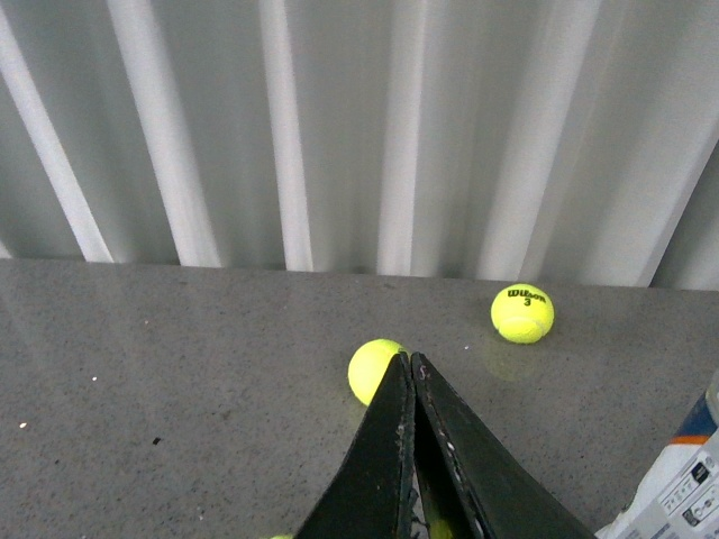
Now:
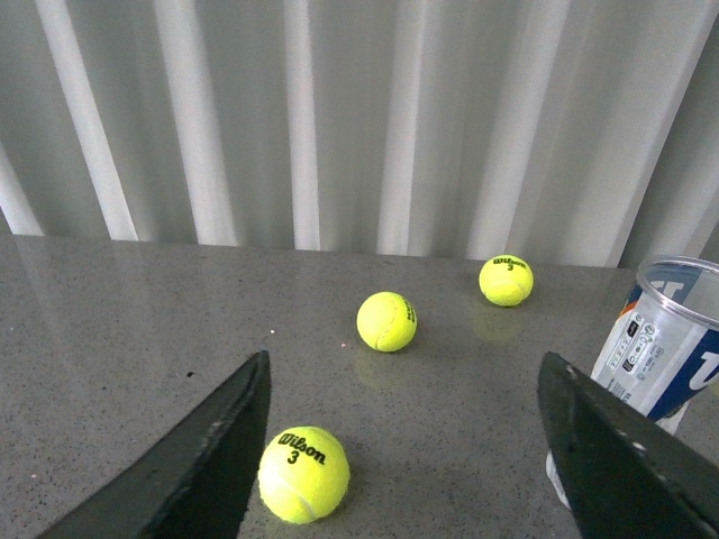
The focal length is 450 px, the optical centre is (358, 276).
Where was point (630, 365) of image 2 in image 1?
[696, 520]
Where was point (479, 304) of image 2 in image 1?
[491, 340]
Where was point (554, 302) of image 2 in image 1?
[577, 335]
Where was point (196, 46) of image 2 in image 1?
[157, 49]
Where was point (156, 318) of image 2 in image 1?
[125, 364]
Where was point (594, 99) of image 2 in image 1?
[630, 99]
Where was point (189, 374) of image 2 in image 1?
[155, 441]
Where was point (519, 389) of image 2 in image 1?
[537, 456]
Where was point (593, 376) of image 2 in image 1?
[637, 505]
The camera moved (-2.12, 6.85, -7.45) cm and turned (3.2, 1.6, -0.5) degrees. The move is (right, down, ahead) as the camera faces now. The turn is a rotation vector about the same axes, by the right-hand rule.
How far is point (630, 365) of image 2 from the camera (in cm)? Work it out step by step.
Same point in image 1: (696, 520)
Lens distortion: small
With the camera's turn undone = (696, 520) rotated by (-3.2, -1.6, 0.5) degrees = (685, 551)
Parallax in y = 551 - 365 = 186 px
Pixels from centre = 551 - 276 = 275 px
Depth = (focal length · move down - pixels from centre · move ahead) / parallax = (450 · 6.85 - 275 · (-7.45)) / 186 = (3082.5 - (-2048.75)) / 186 = 5131.25 / 186 = 27.6 cm
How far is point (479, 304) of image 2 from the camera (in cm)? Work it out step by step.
Same point in image 1: (491, 340)
Lens distortion: small
With the camera's turn undone = (491, 340) rotated by (-3.2, -1.6, 0.5) degrees = (478, 366)
Parallax in y = 366 - 304 = 62 px
Pixels from centre = 366 - 276 = 90 px
Depth = (focal length · move down - pixels from centre · move ahead) / parallax = (450 · 6.85 - 90 · (-7.45)) / 62 = (3082.5 - (-670.5)) / 62 = 3753 / 62 = 60.5 cm
